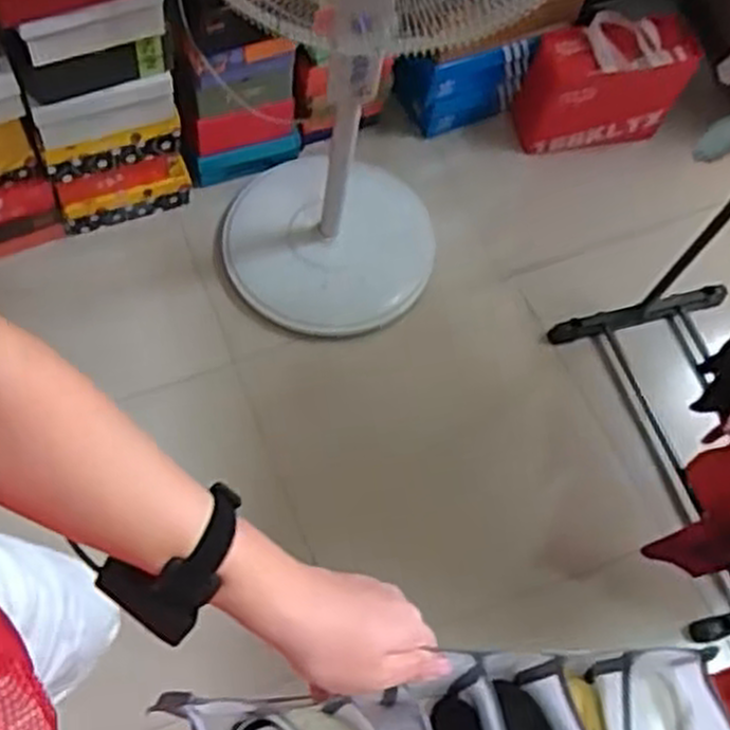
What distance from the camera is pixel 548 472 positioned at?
165.9 centimetres

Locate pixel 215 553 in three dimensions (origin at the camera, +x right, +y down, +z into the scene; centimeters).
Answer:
(-8.9, 11.2, 48.8)

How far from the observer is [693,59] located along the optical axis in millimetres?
1815

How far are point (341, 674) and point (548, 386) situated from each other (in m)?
1.253

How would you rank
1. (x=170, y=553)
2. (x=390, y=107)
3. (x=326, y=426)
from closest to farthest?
(x=170, y=553)
(x=326, y=426)
(x=390, y=107)

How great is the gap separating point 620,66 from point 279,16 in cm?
91.0

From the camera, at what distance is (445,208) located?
1903 millimetres

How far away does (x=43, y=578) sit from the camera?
77.3cm

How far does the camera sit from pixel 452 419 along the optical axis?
1722mm

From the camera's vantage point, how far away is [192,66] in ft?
5.041

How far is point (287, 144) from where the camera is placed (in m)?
1.801

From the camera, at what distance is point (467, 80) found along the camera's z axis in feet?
6.093

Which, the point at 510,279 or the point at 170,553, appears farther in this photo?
the point at 510,279

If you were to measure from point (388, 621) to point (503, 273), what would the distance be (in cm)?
135.4

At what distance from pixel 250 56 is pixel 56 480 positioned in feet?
4.326

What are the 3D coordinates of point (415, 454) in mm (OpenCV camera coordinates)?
(90, 178, 1707)

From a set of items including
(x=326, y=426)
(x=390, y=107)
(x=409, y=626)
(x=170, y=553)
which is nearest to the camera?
(x=170, y=553)

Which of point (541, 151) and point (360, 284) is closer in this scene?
point (360, 284)

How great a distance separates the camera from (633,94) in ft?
6.008

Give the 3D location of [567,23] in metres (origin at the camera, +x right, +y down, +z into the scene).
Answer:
(0.392, -0.685, 1.824)

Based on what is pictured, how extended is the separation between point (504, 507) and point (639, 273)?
0.540m

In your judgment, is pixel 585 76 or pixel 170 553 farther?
pixel 585 76

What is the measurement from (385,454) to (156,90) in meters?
0.811
